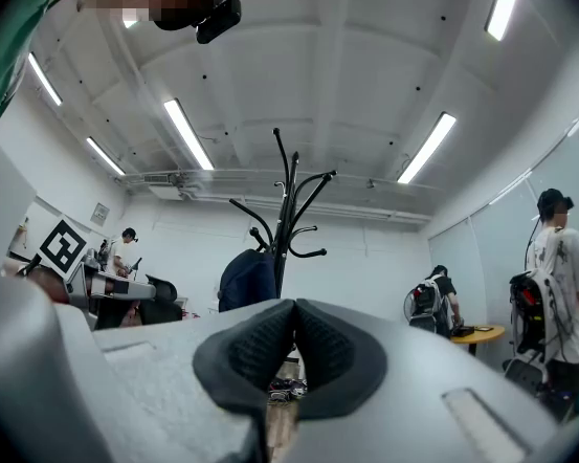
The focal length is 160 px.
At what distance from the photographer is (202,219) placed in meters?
3.488

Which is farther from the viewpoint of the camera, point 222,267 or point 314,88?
point 222,267

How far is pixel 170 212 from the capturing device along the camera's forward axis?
3635 mm

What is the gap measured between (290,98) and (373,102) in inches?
51.80

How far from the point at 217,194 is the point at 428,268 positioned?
15.679 ft

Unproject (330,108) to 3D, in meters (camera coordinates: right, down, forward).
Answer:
(0.648, -1.975, 2.076)

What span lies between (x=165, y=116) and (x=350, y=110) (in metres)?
3.337

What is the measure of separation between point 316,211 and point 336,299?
170.2cm

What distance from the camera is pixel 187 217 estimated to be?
3530 mm

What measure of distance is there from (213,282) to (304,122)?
3.442 m

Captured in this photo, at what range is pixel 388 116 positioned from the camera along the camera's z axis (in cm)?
194.6

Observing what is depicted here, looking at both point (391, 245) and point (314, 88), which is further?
point (391, 245)

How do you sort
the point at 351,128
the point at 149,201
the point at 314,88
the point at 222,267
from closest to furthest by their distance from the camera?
the point at 314,88 → the point at 351,128 → the point at 222,267 → the point at 149,201

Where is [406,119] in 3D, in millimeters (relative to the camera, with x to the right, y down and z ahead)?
(1950, -1833, 1878)

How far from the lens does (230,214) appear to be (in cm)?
350.8

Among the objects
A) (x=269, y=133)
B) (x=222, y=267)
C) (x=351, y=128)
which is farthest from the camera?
(x=222, y=267)

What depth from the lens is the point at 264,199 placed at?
2972 mm

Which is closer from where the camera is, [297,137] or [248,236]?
[297,137]

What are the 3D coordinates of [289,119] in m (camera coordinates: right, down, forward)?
(-0.014, -1.946, 2.390)

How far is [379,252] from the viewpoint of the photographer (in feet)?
9.725

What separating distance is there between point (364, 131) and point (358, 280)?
2.753 metres

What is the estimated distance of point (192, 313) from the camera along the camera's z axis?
265.5 cm

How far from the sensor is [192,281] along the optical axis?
2.916m
